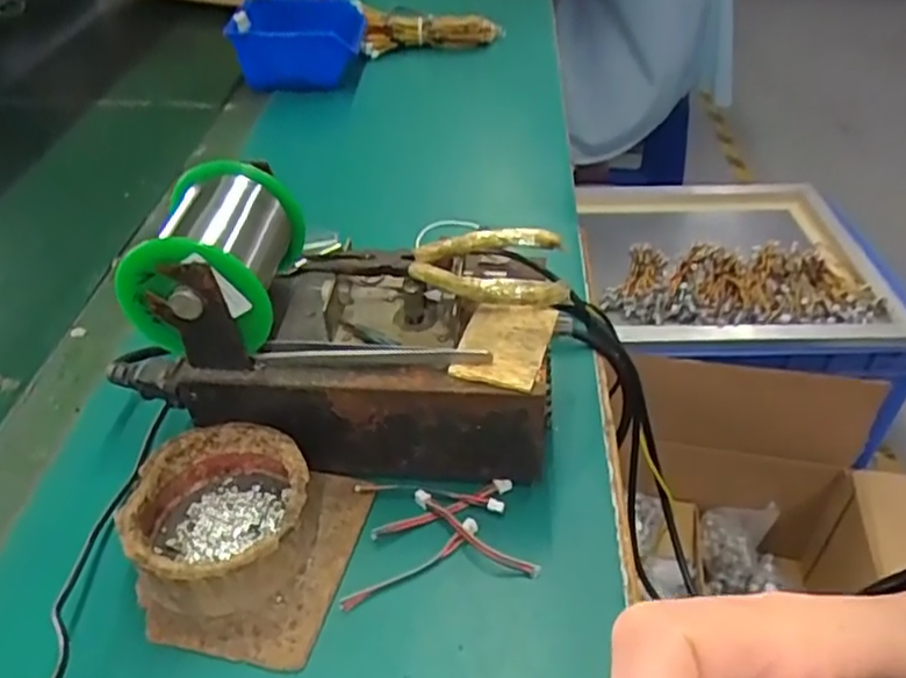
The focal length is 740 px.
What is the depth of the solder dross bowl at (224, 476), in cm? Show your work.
Edges: (123, 504), (305, 504)
Actual span ≈ 8.6 cm
Apparent span = 305 - 123 = 182 px
Distance = focal length · actual span / apparent span = 740 · 8.6 / 182 = 35.0 cm
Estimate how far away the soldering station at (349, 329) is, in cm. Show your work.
Edges: (123, 256), (541, 471)
Actual span ≈ 24.7 cm
Apparent span = √((541 - 123)² + (471 - 256)²) = 470 px
Distance = focal length · actual span / apparent span = 740 · 24.7 / 470 = 38.9 cm
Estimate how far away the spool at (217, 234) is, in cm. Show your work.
Edges: (247, 163), (249, 353)
Actual span ≈ 9.3 cm
Apparent span = √((249 - 247)² + (353 - 163)²) = 190 px
Distance = focal length · actual span / apparent span = 740 · 9.3 / 190 = 36.2 cm
